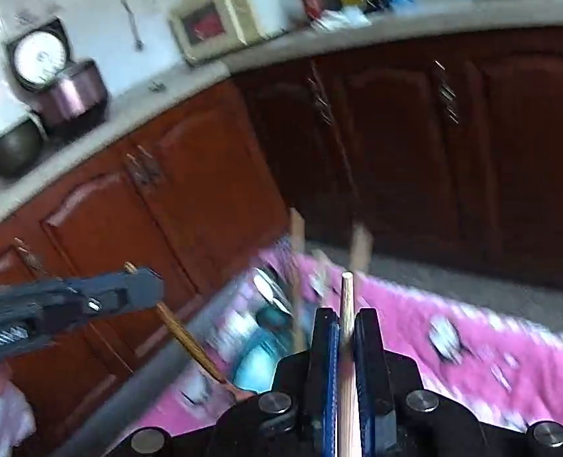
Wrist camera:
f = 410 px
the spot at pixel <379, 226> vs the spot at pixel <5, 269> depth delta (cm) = 34.9
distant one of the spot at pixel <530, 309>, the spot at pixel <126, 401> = spot at pixel <126, 401>
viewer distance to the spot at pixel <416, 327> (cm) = 40.9
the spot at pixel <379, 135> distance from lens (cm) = 107.7
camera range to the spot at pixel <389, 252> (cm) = 135.2
